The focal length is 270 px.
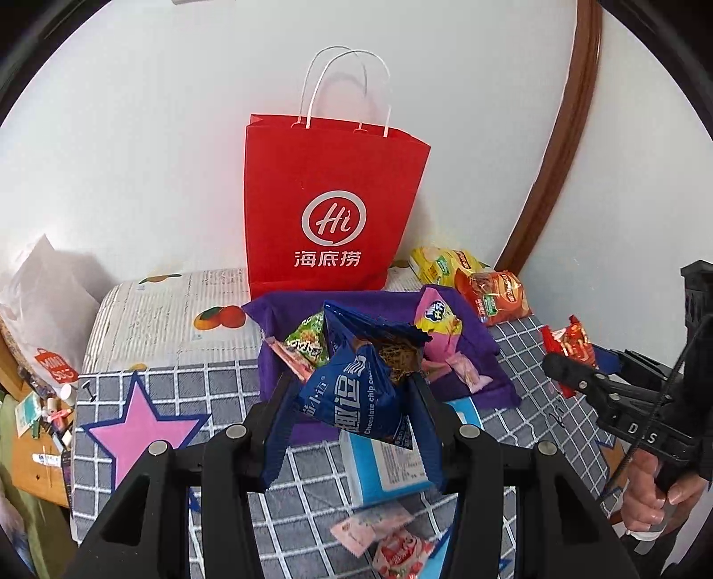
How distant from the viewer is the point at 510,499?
0.250 meters

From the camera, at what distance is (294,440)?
275 millimetres

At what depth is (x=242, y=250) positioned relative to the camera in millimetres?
453

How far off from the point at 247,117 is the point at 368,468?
0.456 metres

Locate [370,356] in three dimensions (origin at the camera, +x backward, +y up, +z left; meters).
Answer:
(-0.111, -0.019, -0.008)

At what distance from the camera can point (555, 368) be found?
0.145m

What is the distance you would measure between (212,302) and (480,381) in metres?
0.430

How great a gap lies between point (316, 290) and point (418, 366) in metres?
0.317

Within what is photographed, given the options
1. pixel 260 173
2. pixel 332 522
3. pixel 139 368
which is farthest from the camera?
pixel 139 368

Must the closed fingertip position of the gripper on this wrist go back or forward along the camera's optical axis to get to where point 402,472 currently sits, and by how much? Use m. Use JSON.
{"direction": "forward", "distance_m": 0.094}

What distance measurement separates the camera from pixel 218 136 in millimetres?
302

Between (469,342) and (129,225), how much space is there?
1.993 feet

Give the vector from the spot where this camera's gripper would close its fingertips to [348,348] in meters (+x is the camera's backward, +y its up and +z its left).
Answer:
(0.016, 0.018, 0.001)

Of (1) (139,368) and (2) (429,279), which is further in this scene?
(2) (429,279)

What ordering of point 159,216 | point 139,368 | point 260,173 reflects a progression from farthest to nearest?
point 159,216
point 139,368
point 260,173

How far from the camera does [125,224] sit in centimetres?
32.5

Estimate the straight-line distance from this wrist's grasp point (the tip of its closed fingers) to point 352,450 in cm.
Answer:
14.2

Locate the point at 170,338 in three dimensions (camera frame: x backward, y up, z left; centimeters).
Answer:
(-33.4, -4.2, 26.3)

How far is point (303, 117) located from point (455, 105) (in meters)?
0.279

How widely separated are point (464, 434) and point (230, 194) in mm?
438

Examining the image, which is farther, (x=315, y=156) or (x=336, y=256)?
(x=336, y=256)

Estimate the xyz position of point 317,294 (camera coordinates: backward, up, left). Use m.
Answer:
(-0.408, 0.024, 0.051)

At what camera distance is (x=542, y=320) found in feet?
2.133

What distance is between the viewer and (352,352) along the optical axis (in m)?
0.113

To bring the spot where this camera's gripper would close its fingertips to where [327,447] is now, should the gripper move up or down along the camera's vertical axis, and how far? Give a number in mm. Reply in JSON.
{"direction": "down", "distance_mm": 121}

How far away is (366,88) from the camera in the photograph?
0.317 metres

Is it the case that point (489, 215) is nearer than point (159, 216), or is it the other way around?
point (159, 216)
